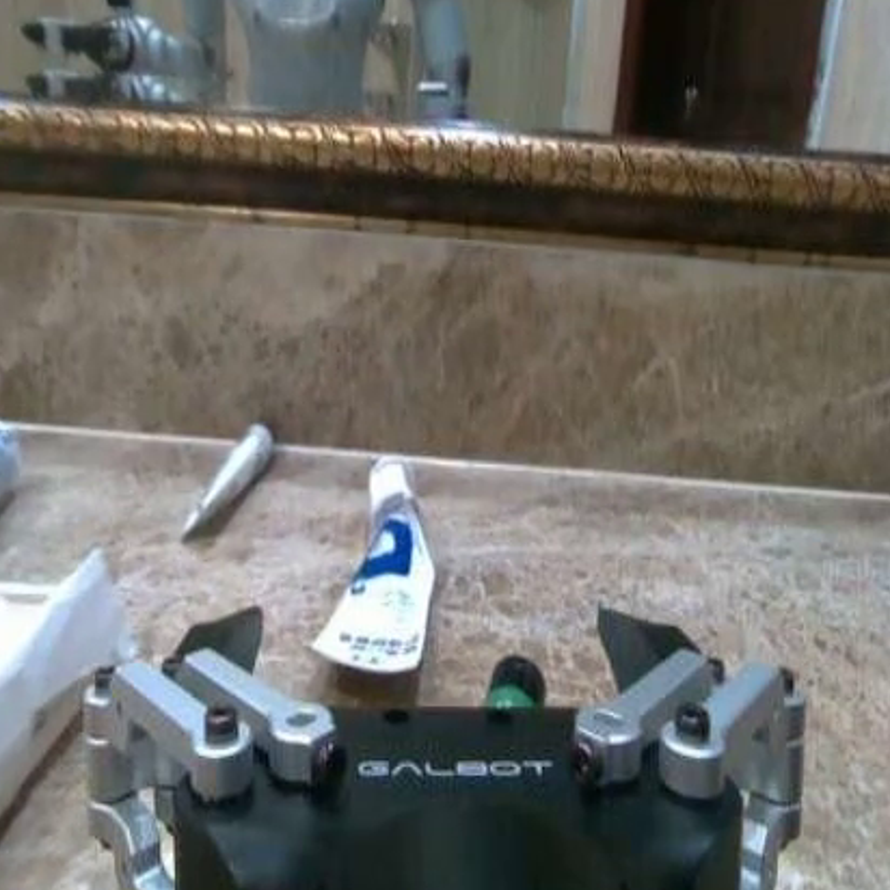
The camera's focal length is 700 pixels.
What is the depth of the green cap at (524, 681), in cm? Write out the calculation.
Physical size ≈ 2.2 cm
Edges: (491, 681), (545, 681)
Apparent size = 545 − 491 = 54 px
Distance = focal length × physical size / apparent size = 700 × 2.2 / 54 = 28.5 cm
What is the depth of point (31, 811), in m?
0.258
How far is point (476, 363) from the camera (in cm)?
50.2
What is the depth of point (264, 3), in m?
1.189
